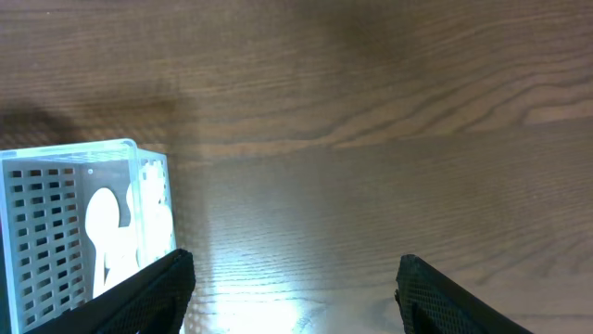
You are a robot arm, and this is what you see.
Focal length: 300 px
> Estimate how far from the lens the point at (78, 192) is. [centimeters] Digits only.
34.0
> How much distance separates the camera from the point at (196, 245), in centimeters? Digits only.
34.9
> I want to know how far the point at (38, 18) is from the camera. [centimeters] Digits only.
34.6
> distance from camera to the point at (320, 306), in centimeters? Digits only.
34.8
